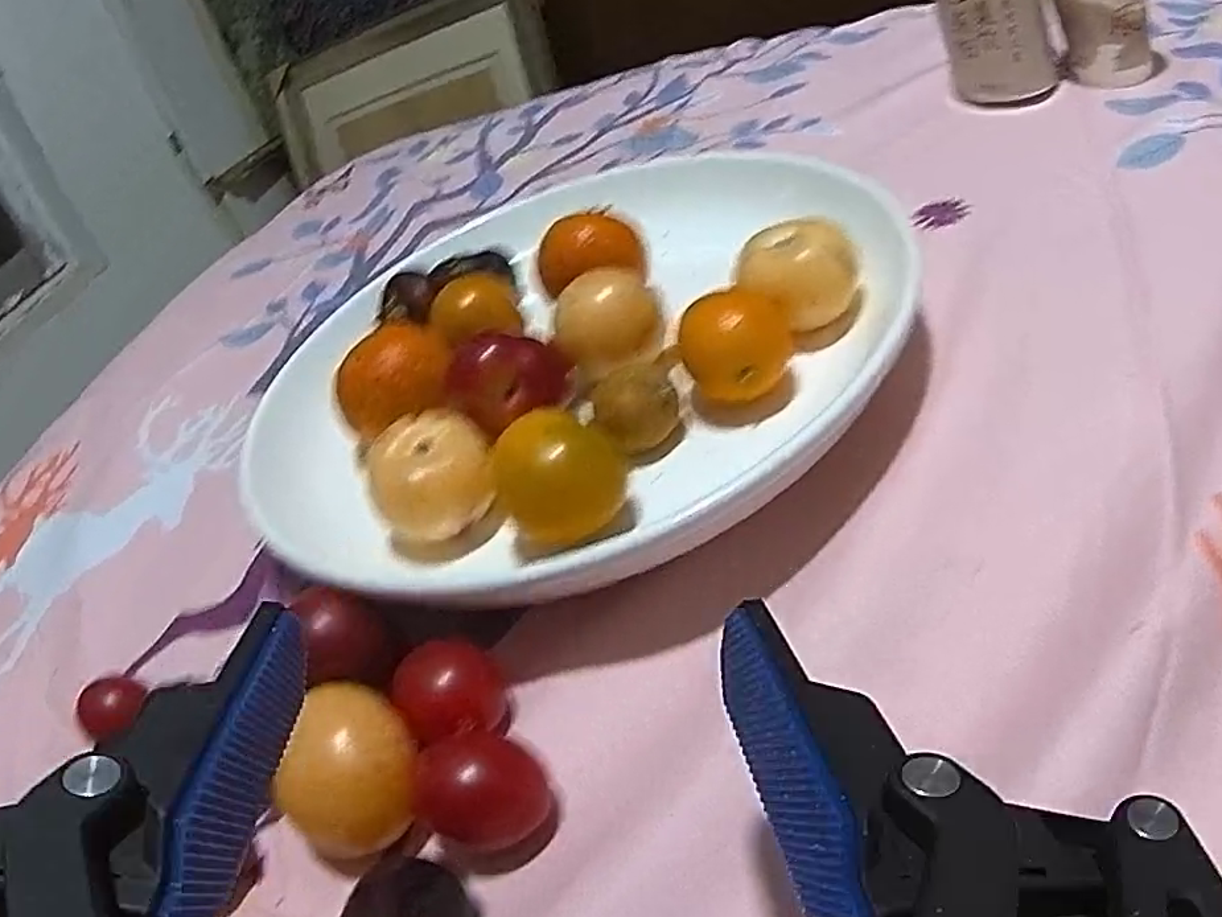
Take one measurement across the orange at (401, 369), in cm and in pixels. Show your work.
Real size ≈ 4.6 cm
Opposite edges: (337, 400), (449, 347)
Apparent size = sqrt((449 - 337)^2 + (400 - 347)^2) = 124 px
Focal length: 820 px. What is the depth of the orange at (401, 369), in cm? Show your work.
Distance from the camera = focal length * real size / apparent size = 820 * 4.6 / 124 = 30.4 cm
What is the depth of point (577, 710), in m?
0.193
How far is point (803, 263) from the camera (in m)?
0.247
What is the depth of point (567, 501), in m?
0.211
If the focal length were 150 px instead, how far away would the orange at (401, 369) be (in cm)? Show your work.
Distance from the camera = focal length * real size / apparent size = 150 * 4.6 / 124 = 5.6 cm
